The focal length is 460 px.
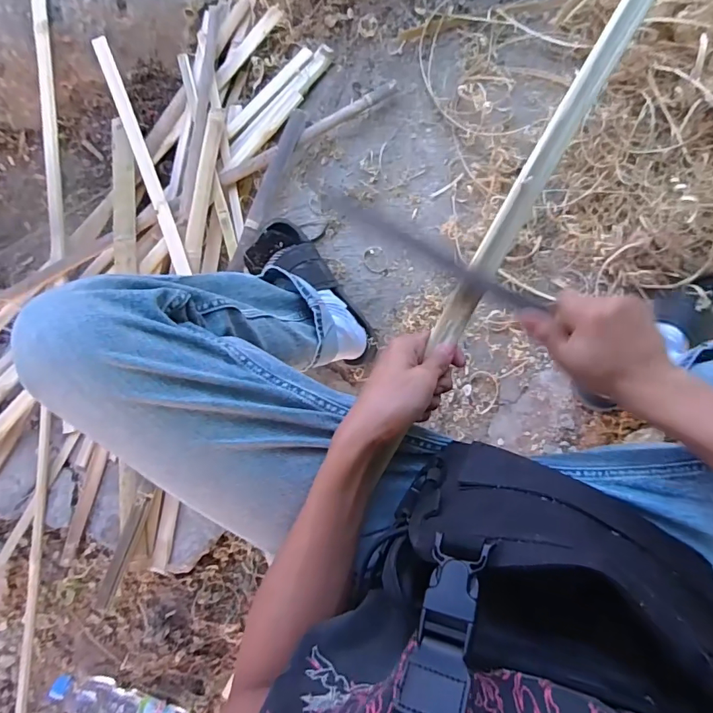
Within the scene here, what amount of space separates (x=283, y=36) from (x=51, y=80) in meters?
0.419

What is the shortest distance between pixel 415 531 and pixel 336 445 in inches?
3.62

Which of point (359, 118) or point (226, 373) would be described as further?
point (359, 118)

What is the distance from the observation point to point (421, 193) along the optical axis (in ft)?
2.677

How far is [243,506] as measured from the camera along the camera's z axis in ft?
1.323

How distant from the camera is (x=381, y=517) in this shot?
0.427 metres

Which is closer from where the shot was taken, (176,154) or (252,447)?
(252,447)

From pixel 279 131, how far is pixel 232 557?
754 mm

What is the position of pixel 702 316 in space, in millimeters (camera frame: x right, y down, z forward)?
(513, -60, 660)

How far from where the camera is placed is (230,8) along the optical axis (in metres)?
0.824

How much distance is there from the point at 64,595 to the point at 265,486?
2.045 ft

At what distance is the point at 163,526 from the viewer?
0.761m

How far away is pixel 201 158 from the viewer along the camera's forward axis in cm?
79.4

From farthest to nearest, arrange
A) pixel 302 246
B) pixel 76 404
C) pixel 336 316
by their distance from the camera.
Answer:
pixel 302 246
pixel 336 316
pixel 76 404

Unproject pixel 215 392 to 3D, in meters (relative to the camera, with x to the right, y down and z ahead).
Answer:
(-0.114, 0.029, 0.375)

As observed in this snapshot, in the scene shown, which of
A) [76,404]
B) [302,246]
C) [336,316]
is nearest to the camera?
[76,404]

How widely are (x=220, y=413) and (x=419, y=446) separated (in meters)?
0.191

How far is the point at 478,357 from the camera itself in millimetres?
784

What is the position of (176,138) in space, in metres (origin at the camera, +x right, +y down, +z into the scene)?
(-0.325, -0.394, 0.831)

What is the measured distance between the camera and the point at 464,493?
0.349 meters

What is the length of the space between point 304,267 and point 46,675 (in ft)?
2.804

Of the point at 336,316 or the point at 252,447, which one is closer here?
the point at 252,447

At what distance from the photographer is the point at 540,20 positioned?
30.88 inches
